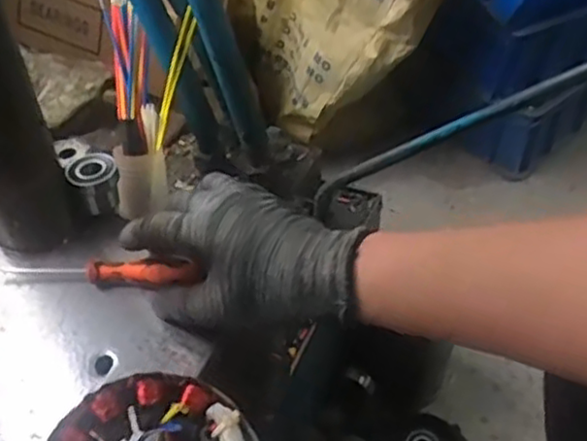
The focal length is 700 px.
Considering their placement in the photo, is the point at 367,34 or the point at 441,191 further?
the point at 441,191

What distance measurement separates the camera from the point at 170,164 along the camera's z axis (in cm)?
75.0

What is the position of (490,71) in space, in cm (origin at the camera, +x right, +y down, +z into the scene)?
(35.4, -26.8, 126.0)

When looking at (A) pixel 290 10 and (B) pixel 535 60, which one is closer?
(A) pixel 290 10

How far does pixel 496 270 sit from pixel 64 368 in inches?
11.06

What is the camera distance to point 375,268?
1.363ft

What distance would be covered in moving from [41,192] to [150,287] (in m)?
0.110

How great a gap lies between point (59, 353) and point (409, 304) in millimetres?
235

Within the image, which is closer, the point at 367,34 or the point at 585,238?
the point at 585,238

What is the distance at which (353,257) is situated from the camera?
1.378 ft

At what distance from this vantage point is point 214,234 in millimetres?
426

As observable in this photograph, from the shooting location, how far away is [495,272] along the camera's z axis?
1.315ft

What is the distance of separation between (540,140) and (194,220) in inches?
38.27

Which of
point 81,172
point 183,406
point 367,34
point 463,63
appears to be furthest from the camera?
point 463,63

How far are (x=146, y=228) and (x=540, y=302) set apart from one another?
0.250m

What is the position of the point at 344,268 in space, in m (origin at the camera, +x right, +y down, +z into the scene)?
(0.031, 0.029, 0.417)

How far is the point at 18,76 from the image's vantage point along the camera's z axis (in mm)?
455

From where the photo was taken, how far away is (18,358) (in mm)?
465

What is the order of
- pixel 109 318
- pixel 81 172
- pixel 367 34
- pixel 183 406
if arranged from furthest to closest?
pixel 367 34
pixel 81 172
pixel 109 318
pixel 183 406

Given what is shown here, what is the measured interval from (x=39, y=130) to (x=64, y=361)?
0.523ft

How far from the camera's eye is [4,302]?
19.58 inches

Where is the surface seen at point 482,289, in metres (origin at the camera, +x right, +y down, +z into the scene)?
(0.109, 0.040, 0.402)

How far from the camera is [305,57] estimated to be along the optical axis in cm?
112.2
